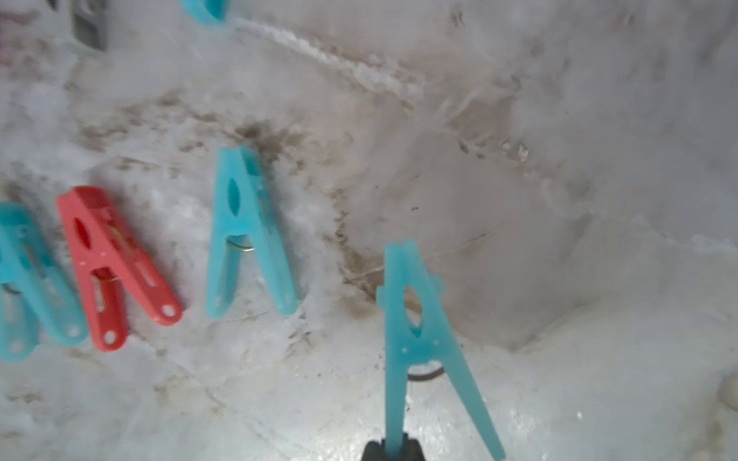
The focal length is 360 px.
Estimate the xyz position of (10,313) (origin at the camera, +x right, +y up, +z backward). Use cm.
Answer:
(-13.6, -3.0, -14.7)

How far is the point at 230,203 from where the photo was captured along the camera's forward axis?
126 millimetres

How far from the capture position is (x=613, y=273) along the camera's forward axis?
11.6 centimetres

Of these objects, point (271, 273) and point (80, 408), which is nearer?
point (271, 273)

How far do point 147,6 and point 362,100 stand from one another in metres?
0.083

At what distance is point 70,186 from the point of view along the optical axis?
0.149 meters

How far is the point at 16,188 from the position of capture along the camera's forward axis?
153 mm

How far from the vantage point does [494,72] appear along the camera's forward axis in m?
0.119

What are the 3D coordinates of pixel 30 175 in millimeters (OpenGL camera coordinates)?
(-130, 19, -151)

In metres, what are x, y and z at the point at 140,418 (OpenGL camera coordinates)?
(-0.092, -0.072, -0.150)

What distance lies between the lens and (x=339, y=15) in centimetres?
12.7

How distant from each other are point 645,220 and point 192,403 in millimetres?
178

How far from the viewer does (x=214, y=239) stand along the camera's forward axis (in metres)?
0.127

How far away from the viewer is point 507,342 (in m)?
0.123

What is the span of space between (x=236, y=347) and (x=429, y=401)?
0.249 ft

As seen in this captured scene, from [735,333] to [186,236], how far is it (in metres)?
0.195

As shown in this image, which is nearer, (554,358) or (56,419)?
(554,358)

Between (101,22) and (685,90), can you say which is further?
(101,22)

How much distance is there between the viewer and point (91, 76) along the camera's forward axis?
144 mm

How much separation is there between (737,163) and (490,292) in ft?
0.282

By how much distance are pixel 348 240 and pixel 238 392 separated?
0.071 meters
